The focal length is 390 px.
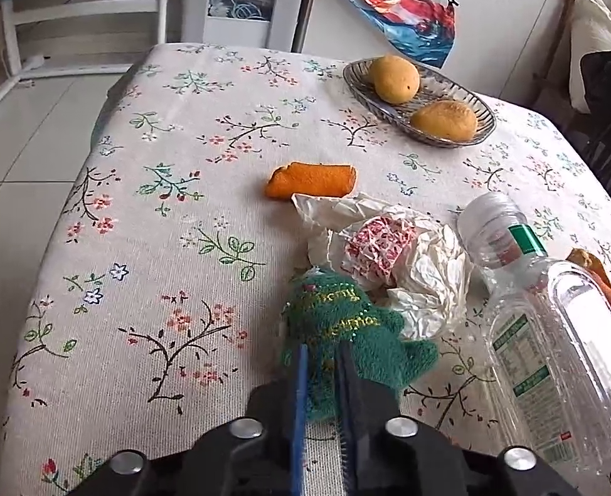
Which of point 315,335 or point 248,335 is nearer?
point 315,335

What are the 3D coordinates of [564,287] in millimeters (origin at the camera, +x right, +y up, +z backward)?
(112, -17, -140)

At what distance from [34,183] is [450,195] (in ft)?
2.957

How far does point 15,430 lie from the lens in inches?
4.15

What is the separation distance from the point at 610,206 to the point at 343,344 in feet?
1.267

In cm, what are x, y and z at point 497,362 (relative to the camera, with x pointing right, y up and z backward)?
(8.9, -5.3, -15.9)

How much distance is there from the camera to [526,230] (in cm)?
17.9

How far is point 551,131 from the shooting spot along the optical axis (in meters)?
0.399

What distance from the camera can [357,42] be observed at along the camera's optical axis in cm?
109.7

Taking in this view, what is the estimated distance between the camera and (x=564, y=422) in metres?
0.113

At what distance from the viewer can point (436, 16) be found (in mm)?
993

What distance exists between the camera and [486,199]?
0.198m

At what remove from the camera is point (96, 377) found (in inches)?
5.16

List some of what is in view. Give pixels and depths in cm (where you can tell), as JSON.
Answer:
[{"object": "crumpled paper wrapper", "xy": [399, 256], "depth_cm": 16.6}, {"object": "green plush toy", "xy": [349, 334]}]

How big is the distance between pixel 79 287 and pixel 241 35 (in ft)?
3.709

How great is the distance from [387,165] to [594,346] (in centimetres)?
18.5

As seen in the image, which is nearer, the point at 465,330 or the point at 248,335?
the point at 248,335

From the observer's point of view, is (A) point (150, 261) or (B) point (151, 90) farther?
(B) point (151, 90)
